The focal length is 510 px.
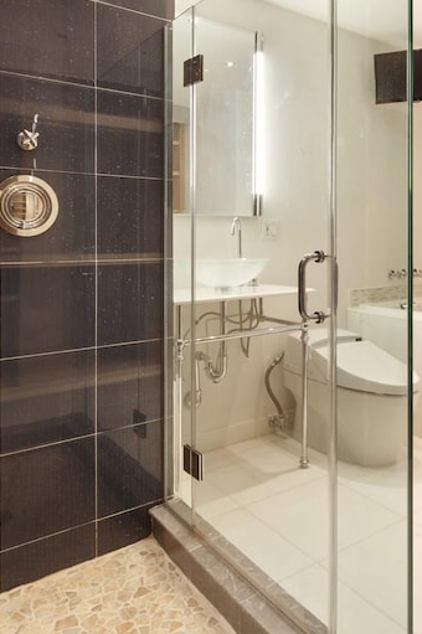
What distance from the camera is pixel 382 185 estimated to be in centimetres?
120

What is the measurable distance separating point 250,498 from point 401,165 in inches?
51.3

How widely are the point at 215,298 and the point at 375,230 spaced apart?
0.90 meters

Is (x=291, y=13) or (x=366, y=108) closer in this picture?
(x=366, y=108)

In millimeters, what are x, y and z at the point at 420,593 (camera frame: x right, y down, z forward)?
(704, 899, 1779)

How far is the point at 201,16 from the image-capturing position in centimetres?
188

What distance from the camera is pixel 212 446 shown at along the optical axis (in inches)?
80.3

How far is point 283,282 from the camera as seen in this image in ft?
5.45

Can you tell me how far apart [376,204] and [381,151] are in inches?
5.2

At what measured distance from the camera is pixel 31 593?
6.35ft

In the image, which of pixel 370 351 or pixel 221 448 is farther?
pixel 221 448

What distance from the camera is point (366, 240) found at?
4.15ft

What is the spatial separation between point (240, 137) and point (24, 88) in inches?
29.4

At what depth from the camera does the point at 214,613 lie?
5.75 feet

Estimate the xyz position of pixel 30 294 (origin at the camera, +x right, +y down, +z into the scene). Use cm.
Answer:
(-59, -9, 183)

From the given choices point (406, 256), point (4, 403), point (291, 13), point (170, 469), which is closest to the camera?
point (406, 256)

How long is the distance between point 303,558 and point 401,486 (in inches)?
19.7

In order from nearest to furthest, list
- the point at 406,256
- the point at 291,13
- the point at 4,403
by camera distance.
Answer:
the point at 406,256 < the point at 291,13 < the point at 4,403

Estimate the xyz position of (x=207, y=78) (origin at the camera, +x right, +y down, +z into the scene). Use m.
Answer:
(-0.01, -0.94, 1.93)

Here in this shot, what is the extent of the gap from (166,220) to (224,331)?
0.50 m

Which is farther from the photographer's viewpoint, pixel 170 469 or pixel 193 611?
pixel 170 469

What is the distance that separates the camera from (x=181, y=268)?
2.10 metres

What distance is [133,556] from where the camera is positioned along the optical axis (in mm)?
2090
